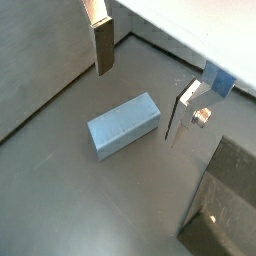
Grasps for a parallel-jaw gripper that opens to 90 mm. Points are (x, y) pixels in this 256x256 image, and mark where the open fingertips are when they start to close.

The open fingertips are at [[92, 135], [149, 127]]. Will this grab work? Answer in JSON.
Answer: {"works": false, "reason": "too_narrow"}

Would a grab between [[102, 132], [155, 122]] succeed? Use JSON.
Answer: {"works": false, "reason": "too_narrow"}

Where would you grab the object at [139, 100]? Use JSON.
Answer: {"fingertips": [[111, 107], [138, 156]]}

